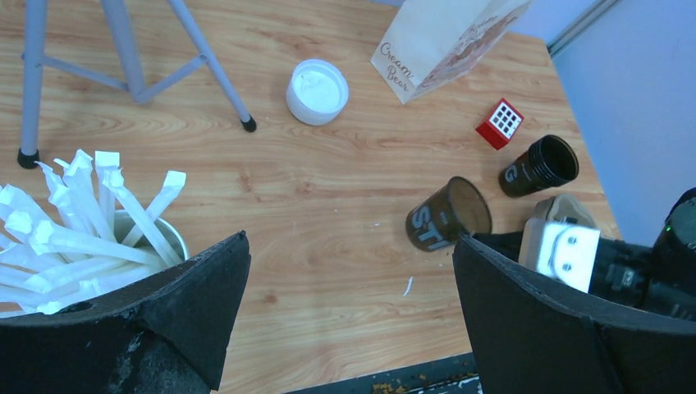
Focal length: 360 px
the red block distance from viewpoint = 27.9 inches
the red block physical width = 2.5 inches
